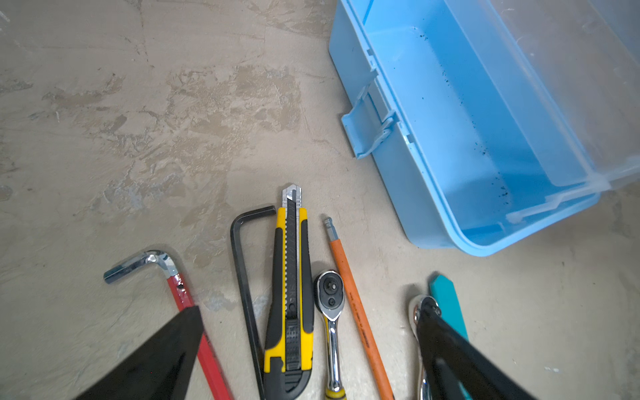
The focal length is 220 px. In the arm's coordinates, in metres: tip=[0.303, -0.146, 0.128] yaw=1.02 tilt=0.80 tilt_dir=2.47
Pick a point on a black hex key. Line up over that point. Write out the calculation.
Black hex key: at (242, 277)
Where the gripper would land: (291, 299)
Offset right in the picture ≈ -0.042 m
Offset up in the picture ≈ 0.017 m
Picture right, in the arm's axes = (cos(yaw), sin(yaw)) = (cos(1.02), sin(1.02)) = (0.523, 0.852)
Picture up, in the arm's axes = (-sin(yaw), cos(yaw)) = (-0.852, 0.523)
Move = offset right × picture right + offset up × picture up = -0.042 × (0.523, 0.852) + 0.017 × (-0.852, 0.523) = (-0.036, -0.027) m
Target = tip + move = (0.303, -0.146) + (-0.036, -0.027) = (0.267, -0.173) m
Length of the move = √((-0.036)² + (-0.027)²) = 0.045 m
Lined up before moving (within 0.02 m)? 0.045 ≥ 0.02, so no
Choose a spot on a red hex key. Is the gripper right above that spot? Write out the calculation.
Red hex key: at (178, 292)
Where the gripper would land: (291, 299)
Offset right in the picture ≈ -0.091 m
Offset up in the picture ≈ 0.007 m
Picture right, in the arm's axes = (cos(yaw), sin(yaw)) = (cos(1.02), sin(1.02)) = (0.523, 0.852)
Picture up, in the arm's axes = (-sin(yaw), cos(yaw)) = (-0.852, 0.523)
Move = offset right × picture right + offset up × picture up = -0.091 × (0.523, 0.852) + 0.007 × (-0.852, 0.523) = (-0.054, -0.074) m
Target = tip + move = (0.303, -0.146) + (-0.054, -0.074) = (0.249, -0.220) m
Length of the move = √((-0.054)² + (-0.074)²) = 0.092 m
Lined up (within 0.02 m)? 0.092 ≥ 0.02, so no
